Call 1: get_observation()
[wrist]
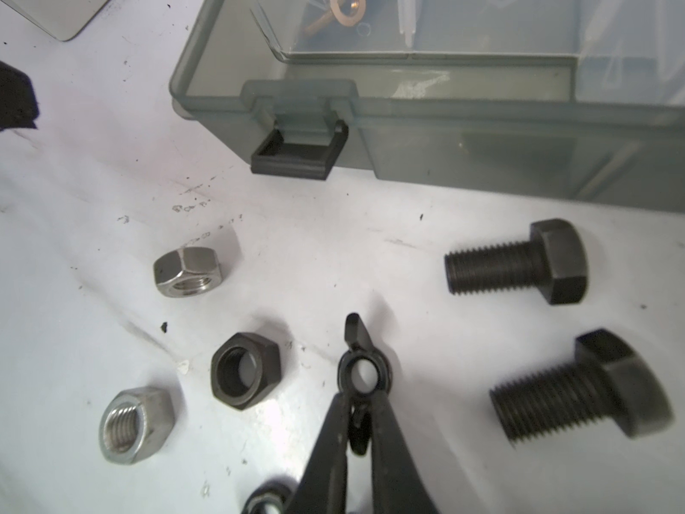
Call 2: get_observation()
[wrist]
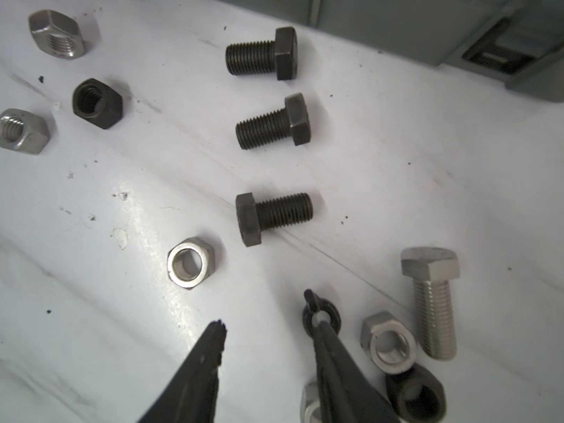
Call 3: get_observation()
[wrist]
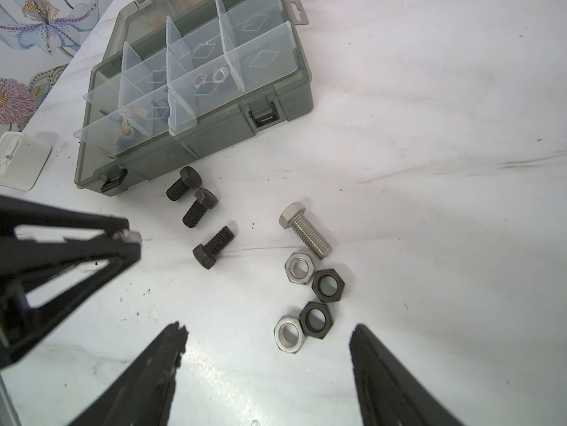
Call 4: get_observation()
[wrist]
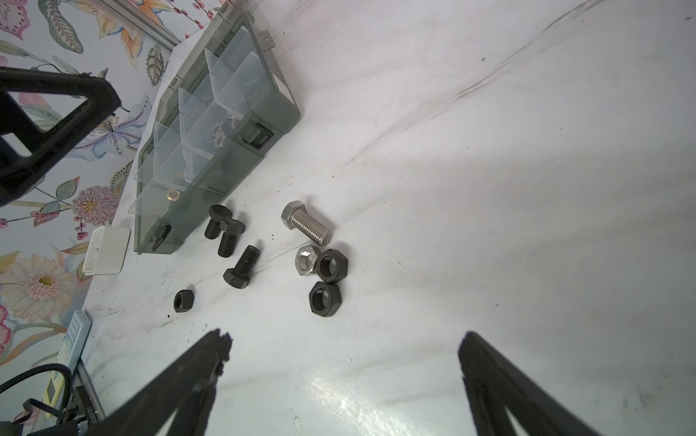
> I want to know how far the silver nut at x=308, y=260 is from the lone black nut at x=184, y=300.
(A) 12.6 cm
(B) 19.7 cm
B
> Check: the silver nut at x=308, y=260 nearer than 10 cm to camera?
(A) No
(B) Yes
A
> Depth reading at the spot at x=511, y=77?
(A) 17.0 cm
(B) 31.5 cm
A
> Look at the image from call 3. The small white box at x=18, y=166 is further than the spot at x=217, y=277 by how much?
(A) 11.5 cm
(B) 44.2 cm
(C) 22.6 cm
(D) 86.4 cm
A
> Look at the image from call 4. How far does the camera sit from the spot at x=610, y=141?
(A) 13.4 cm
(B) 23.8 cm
A
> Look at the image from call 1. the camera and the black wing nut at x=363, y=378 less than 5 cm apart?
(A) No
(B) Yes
A
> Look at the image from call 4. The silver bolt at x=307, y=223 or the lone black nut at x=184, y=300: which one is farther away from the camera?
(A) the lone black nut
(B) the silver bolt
A
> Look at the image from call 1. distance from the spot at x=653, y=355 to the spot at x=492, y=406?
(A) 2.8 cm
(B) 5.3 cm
B
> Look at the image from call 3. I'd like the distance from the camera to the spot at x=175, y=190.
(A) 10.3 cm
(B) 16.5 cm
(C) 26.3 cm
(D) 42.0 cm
C
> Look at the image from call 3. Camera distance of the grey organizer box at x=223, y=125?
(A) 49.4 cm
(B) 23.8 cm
B
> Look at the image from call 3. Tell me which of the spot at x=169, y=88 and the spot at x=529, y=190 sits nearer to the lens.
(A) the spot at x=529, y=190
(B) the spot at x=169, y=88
A
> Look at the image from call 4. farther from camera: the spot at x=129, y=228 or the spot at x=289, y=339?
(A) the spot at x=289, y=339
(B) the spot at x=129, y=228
B
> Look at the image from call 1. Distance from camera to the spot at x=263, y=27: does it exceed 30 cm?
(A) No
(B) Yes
A
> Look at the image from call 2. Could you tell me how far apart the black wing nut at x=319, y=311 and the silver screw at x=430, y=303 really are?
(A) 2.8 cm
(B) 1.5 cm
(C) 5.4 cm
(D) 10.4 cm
C
